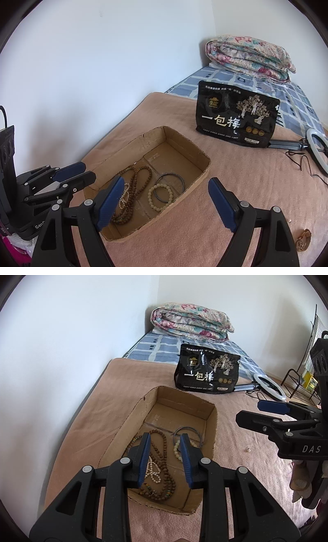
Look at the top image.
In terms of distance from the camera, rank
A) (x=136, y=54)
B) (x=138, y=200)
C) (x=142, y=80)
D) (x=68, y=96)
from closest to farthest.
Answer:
(x=138, y=200)
(x=68, y=96)
(x=136, y=54)
(x=142, y=80)

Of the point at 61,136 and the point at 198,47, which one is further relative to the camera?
the point at 198,47

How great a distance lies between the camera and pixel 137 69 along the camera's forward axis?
1.523ft

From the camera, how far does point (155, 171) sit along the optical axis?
12.09 inches

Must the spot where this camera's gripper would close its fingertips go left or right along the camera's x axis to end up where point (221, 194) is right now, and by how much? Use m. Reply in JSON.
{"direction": "right", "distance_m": 0.043}

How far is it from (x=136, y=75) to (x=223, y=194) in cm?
53.3

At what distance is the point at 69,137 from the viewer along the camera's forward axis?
0.340 m

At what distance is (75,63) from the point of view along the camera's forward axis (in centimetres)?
25.8

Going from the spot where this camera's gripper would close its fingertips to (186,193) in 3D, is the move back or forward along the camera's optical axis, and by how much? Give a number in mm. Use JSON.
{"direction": "forward", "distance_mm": 96}

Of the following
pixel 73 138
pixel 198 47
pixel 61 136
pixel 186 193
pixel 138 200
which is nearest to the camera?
pixel 186 193

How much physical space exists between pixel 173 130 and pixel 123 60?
347mm

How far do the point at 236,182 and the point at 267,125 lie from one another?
0.177 meters

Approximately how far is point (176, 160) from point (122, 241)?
22.9cm

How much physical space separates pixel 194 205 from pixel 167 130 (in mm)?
196

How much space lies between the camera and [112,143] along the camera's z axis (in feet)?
1.343

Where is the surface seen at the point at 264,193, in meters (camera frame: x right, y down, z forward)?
(0.239, 0.122, 0.213)

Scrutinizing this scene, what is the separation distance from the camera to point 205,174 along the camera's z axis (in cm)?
25.0

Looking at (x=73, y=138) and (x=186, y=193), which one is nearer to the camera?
(x=186, y=193)

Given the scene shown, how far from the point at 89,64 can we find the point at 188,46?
2.213ft

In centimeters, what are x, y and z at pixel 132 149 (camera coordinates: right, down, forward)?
(-8.2, 1.7, 31.6)

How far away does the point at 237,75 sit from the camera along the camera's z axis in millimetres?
714

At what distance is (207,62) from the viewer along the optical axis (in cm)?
96.0

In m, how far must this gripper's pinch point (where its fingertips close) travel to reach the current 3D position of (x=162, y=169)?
0.180

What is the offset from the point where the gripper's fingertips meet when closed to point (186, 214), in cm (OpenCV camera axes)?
(4.5, 11.3, 10.1)

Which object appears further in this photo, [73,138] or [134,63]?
[134,63]

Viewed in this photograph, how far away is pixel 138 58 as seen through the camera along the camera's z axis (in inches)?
17.25

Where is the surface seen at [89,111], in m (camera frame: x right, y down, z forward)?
(-0.262, -0.108, 0.373)
